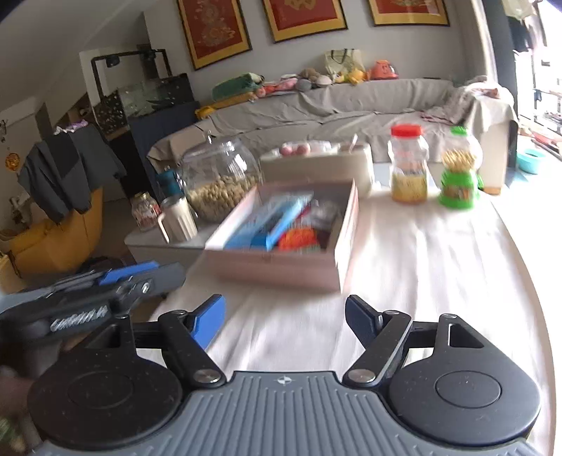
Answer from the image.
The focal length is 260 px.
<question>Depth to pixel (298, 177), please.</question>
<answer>0.515 m</answer>
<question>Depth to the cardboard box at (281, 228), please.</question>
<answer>0.397 m</answer>
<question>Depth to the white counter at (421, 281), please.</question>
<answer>0.316 m</answer>
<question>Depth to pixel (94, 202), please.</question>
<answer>1.328 m</answer>
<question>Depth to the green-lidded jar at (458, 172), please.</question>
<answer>0.397 m</answer>
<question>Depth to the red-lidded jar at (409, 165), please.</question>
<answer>0.437 m</answer>
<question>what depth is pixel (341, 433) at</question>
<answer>0.039 m</answer>
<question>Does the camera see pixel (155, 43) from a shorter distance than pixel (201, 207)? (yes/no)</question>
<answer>No</answer>
